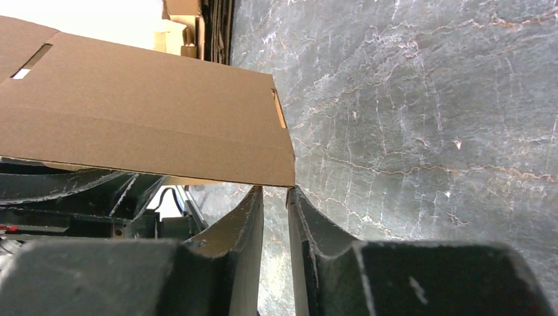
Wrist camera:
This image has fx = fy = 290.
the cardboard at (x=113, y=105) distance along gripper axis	1.5 cm
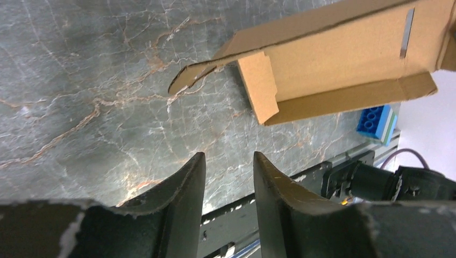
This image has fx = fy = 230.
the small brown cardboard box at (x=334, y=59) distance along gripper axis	9.1 cm
